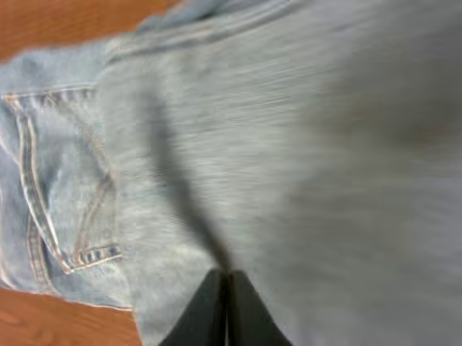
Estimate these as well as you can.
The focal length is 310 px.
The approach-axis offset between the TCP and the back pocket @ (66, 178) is 0.140 m.
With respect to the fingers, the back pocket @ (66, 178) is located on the left.
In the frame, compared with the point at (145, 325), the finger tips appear higher.
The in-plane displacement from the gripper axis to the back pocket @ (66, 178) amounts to 0.121 m to the left and 0.031 m down.
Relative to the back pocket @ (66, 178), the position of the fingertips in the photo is lower.
